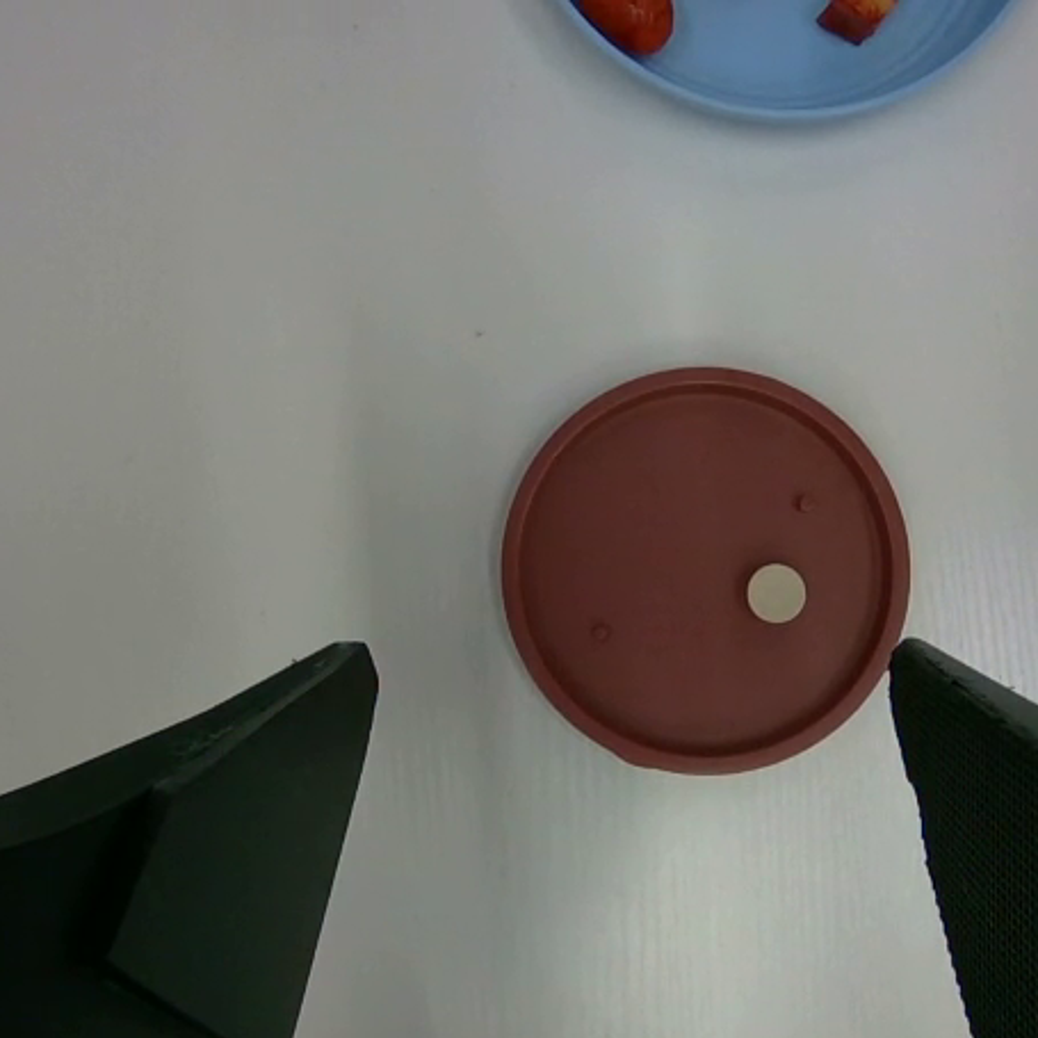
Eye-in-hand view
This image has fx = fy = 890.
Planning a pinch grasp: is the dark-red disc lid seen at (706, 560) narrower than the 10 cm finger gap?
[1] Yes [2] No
2
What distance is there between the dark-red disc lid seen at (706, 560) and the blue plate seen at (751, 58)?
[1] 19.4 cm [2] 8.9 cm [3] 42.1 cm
1
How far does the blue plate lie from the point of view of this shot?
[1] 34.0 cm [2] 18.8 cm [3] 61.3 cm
1
